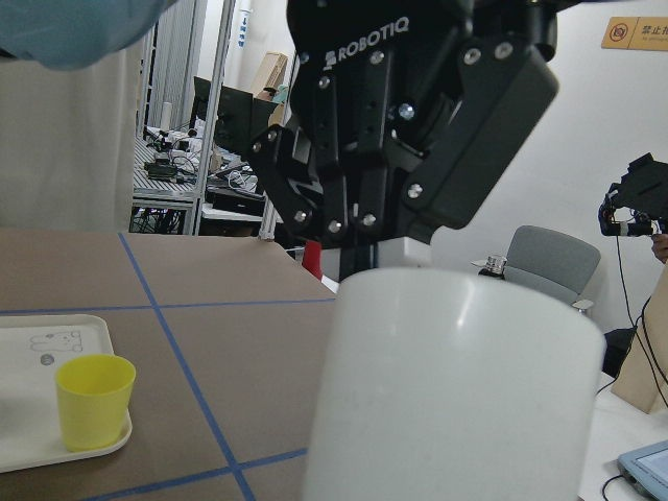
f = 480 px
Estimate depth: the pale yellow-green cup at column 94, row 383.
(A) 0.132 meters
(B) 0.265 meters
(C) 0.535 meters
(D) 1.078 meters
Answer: C
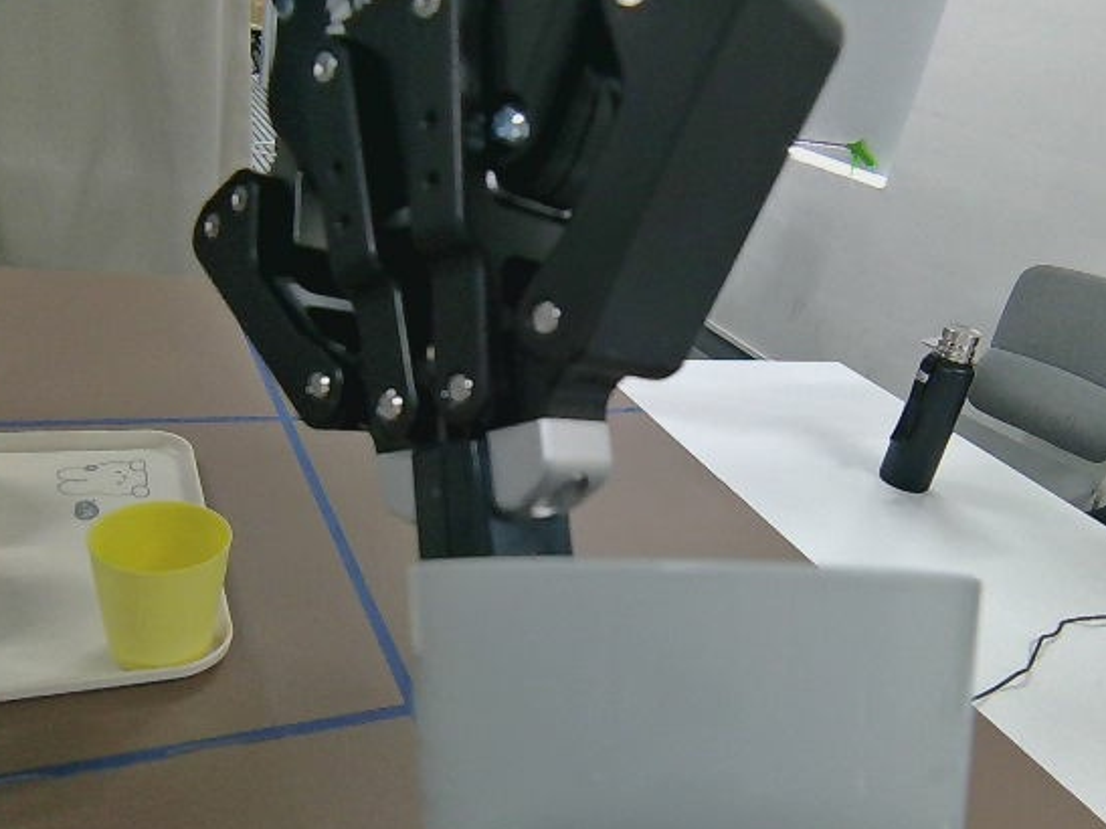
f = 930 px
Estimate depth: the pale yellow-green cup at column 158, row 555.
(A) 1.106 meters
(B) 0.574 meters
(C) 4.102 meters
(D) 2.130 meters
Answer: B
